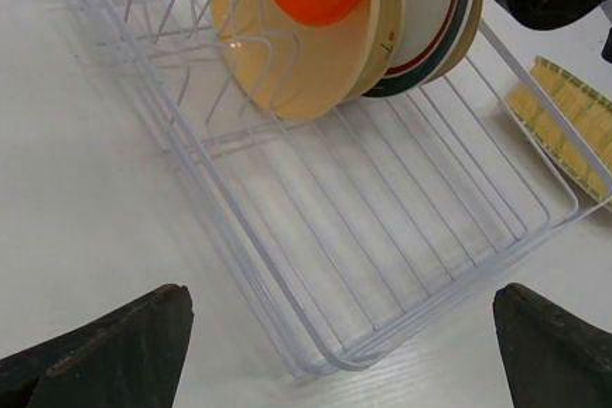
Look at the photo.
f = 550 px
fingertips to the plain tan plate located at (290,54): 32.3 cm.
